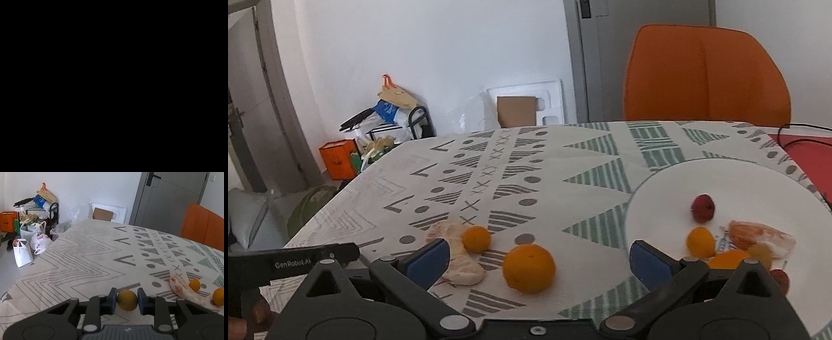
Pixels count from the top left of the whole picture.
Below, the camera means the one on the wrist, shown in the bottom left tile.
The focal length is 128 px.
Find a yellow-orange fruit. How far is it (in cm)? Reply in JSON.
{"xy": [127, 300], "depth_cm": 12.6}
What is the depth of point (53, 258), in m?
0.21
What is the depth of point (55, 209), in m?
1.35
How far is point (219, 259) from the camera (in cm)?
38.8
